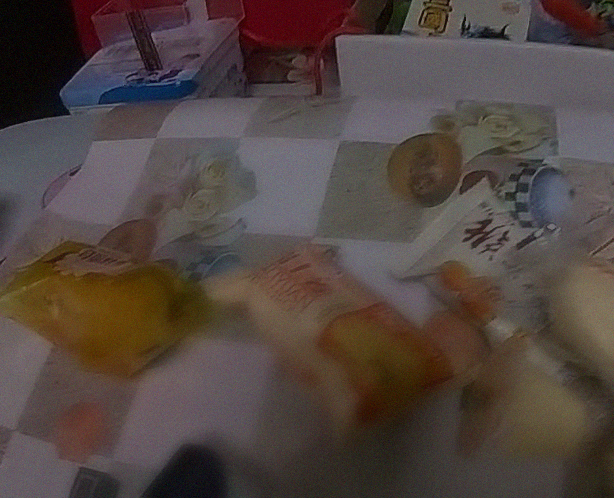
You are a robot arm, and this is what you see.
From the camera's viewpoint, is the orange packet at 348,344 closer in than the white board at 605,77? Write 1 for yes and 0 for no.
1
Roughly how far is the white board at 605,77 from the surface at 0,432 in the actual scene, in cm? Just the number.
40.7
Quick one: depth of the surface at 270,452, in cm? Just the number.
22.6
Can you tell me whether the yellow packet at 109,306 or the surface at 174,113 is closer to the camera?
yellow packet at 109,306
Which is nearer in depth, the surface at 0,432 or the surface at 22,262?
surface at 0,432
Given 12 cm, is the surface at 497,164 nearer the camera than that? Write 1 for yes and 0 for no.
0
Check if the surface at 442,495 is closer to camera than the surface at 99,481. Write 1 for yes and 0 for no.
1
